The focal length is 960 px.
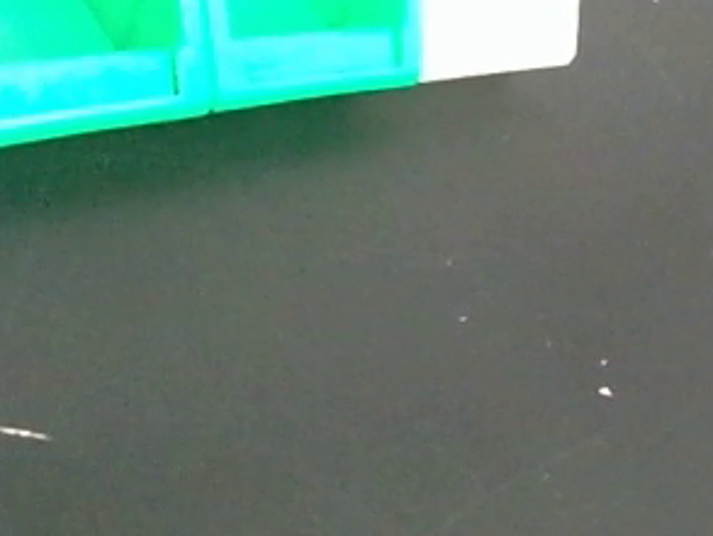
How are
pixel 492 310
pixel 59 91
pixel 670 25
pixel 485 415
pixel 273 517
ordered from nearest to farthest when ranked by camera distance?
pixel 273 517, pixel 59 91, pixel 485 415, pixel 492 310, pixel 670 25

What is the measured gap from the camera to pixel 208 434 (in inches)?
14.43

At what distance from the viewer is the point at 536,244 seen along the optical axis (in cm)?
49.9

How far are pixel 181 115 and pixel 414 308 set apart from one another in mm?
130

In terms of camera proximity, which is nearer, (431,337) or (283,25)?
(431,337)

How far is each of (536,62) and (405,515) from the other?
29.0 centimetres

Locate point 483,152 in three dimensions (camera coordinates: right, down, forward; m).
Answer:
(0.070, -0.062, 0.527)

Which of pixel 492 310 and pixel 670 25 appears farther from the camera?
pixel 670 25

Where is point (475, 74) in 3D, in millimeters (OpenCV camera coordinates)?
(71, -112, 566)

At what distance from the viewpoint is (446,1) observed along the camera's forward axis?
0.499 m

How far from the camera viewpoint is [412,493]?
1.250ft

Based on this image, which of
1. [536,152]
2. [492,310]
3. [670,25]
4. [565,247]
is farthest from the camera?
[670,25]

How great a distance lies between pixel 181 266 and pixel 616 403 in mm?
213

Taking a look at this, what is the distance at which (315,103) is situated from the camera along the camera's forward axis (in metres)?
0.499

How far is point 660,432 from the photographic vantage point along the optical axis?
1.478 ft

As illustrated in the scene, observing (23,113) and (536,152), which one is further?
(536,152)

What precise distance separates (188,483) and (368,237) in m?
0.156

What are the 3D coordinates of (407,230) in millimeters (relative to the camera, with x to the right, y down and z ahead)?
(26, -18, 470)

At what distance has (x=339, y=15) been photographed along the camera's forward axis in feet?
1.721

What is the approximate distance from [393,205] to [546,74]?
0.584 feet

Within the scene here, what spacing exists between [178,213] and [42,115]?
0.226ft

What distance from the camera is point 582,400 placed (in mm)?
445

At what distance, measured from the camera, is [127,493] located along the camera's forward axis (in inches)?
13.45
